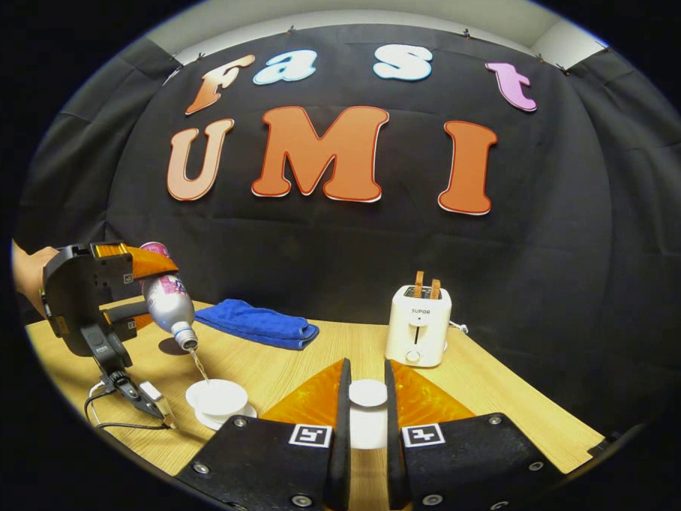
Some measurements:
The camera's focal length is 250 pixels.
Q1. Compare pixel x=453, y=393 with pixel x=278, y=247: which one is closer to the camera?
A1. pixel x=453, y=393

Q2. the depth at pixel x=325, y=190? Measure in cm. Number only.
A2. 63.5

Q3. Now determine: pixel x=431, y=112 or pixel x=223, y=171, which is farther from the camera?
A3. pixel x=223, y=171

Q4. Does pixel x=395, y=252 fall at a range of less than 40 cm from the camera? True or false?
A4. false

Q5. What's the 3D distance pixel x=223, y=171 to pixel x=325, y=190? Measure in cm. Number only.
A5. 35.6

